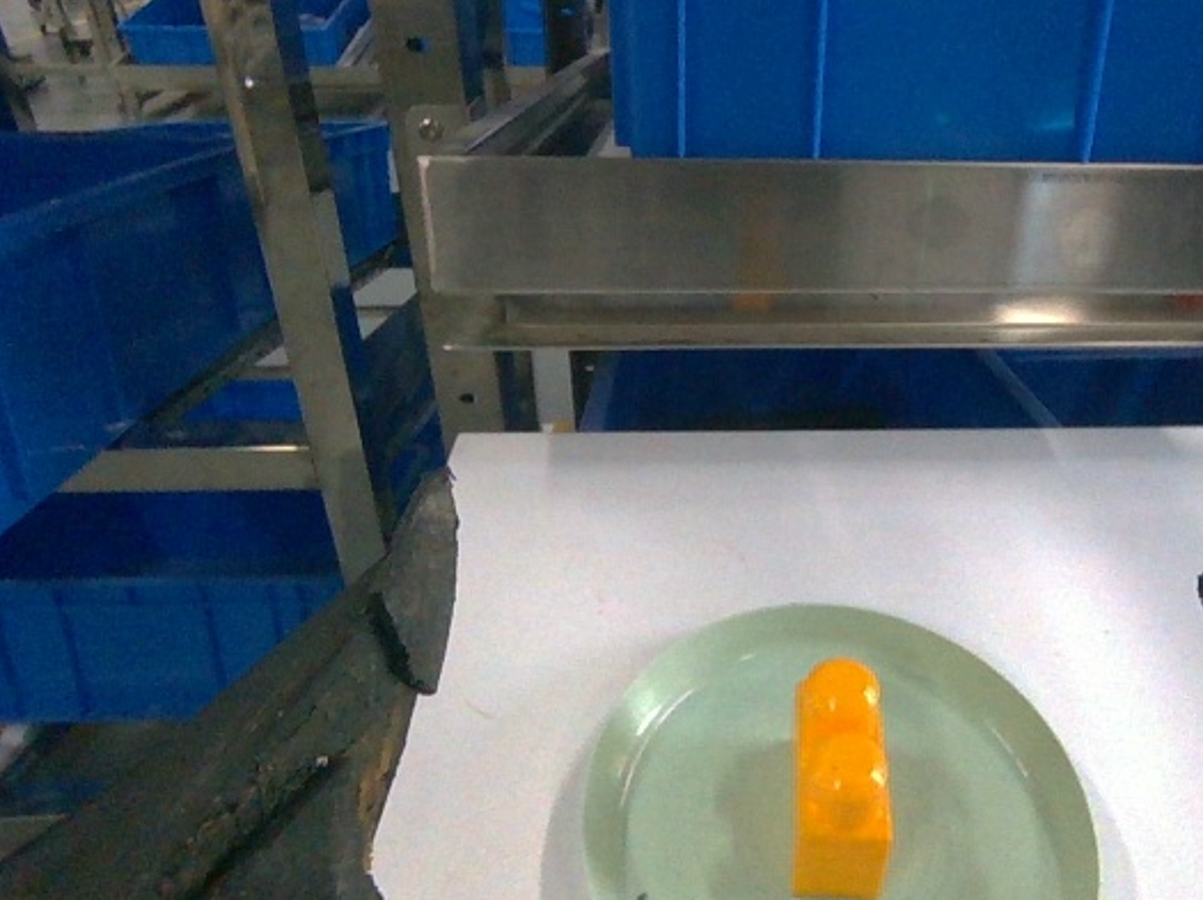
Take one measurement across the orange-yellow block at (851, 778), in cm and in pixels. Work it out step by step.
Actual span ≈ 3.0 cm
Endpoints: (795, 777), (887, 779)
Span in pixels = √((887 − 795)² + (779 − 777)²) = 92 px
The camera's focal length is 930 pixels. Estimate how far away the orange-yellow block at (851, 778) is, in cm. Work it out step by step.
Depth = focal length × actual span ÷ span in pixels = 930 × 3.0 ÷ 92 = 30.3 cm
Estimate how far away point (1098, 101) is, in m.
0.449
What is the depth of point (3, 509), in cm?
52.1
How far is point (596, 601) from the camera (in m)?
0.438
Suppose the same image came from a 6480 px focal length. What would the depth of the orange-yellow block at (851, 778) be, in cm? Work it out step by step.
Depth = focal length × actual span ÷ span in pixels = 6480 × 3.0 ÷ 92 = 211.3 cm
